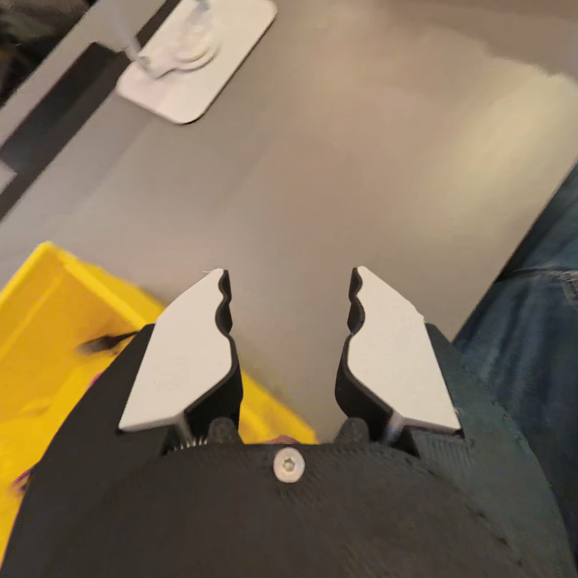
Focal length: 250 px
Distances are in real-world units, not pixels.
How far is the point at <424, 391> located from the point at <295, 366>?
=> 20.0 cm
How far back from the lens is the point at <295, 366>?
=> 25.7 cm
the depth at the point at <206, 66>?
=> 36.5 cm
Compare the depth of the point at <203, 121> and the point at <241, 390>. Which is farther?
=> the point at <203, 121>
how far away is the point at <128, 83> from the point at <89, 123>
=> 8.5 cm
